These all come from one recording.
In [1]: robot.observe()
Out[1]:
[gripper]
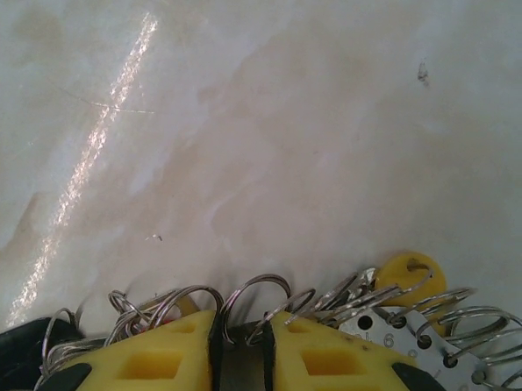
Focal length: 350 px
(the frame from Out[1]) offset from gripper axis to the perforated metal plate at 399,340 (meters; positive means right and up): (0.044, -0.005)
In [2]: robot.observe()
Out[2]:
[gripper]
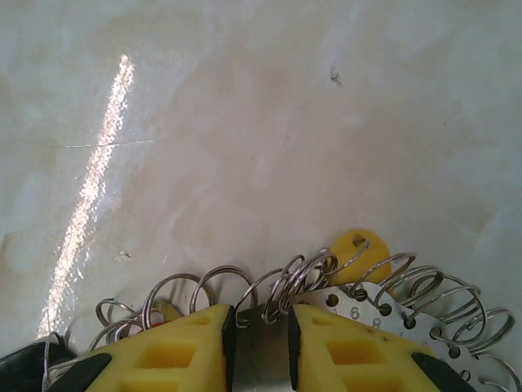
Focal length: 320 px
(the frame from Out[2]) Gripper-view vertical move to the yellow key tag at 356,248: up
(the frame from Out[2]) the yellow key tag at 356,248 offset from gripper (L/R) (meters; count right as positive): 0.032
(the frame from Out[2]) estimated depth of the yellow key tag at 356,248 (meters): 0.108
